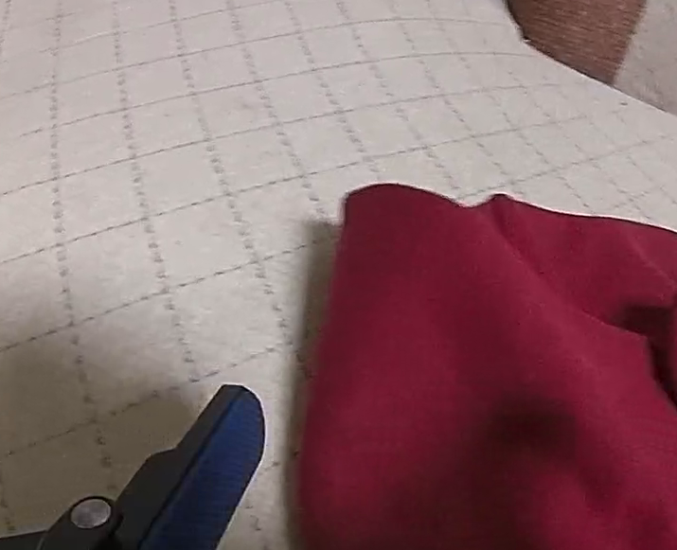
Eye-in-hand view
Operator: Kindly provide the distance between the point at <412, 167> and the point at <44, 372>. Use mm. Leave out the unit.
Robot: 175
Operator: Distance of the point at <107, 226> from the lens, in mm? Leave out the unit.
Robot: 202
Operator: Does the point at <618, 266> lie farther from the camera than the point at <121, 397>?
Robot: yes
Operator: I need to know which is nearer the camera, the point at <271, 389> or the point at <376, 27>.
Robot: point at <271, 389>
